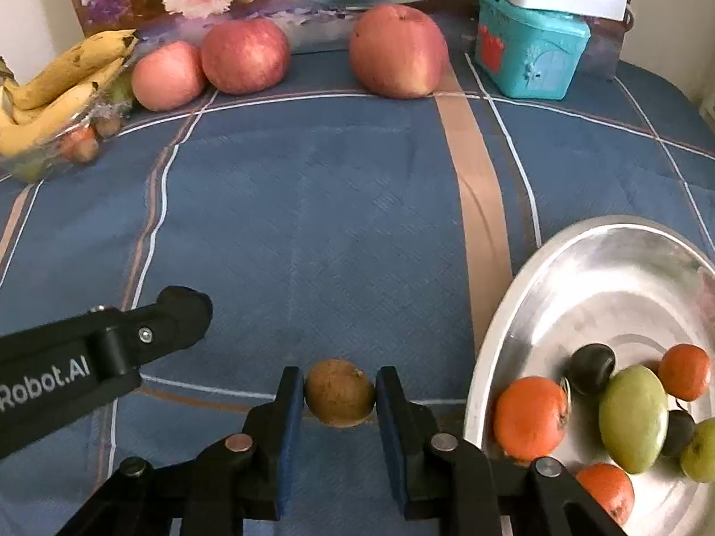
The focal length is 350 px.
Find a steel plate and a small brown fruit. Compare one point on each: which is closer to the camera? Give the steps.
Steel plate: at (622, 295), depth ≈ 15.7 cm
Small brown fruit: at (339, 393), depth ≈ 12.0 cm
Comparison: 12.0 < 15.7
Answer: small brown fruit
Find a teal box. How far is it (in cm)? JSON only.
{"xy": [531, 50], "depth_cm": 19.0}
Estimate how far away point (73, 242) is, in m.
0.220
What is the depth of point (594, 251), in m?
0.150
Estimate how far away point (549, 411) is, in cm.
11.4
